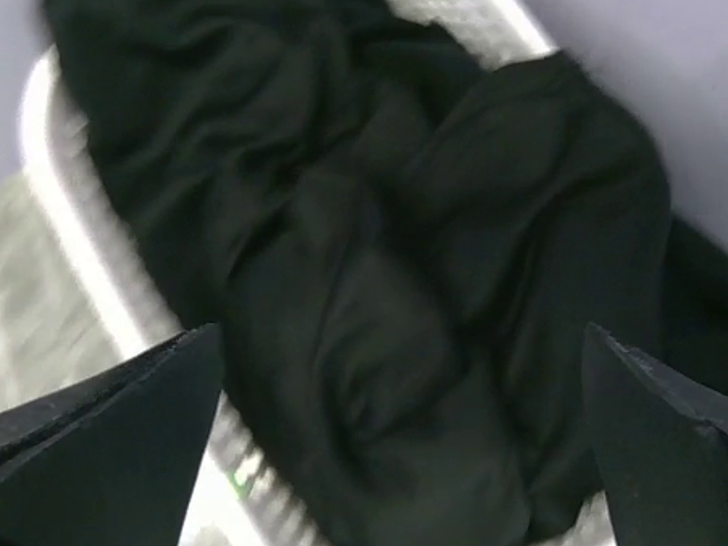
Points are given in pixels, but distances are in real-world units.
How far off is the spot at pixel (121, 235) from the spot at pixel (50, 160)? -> 4.7 centimetres.
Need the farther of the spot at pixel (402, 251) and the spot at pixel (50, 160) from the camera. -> The spot at pixel (50, 160).
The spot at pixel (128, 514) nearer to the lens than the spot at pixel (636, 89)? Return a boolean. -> True
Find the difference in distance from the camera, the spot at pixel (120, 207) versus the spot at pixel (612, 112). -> 8.3 centimetres.
